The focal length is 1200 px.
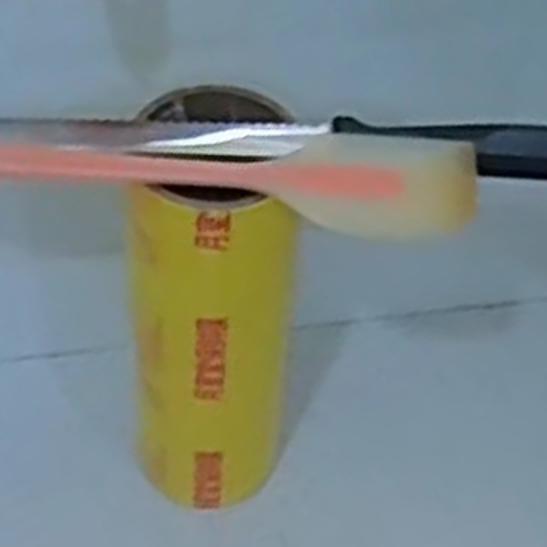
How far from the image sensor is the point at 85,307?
2.525 feet

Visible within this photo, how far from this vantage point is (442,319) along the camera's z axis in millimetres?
852

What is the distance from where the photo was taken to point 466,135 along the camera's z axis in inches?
22.60

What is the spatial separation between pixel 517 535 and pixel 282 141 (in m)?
0.319

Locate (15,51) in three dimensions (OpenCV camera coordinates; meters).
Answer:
(-0.133, -0.114, 0.604)

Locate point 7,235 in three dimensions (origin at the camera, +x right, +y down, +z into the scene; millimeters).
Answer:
(-157, -22, 701)

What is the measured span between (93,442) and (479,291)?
28.7cm

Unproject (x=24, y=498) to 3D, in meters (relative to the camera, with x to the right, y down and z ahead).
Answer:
(-0.150, 0.135, 0.727)

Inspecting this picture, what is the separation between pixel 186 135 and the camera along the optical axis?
564 mm

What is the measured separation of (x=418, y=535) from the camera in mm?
741

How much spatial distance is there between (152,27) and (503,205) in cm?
30.4

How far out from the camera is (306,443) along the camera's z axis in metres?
0.774

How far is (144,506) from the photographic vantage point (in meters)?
0.730

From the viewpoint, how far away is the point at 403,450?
77.8 centimetres

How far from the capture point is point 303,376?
0.810 m
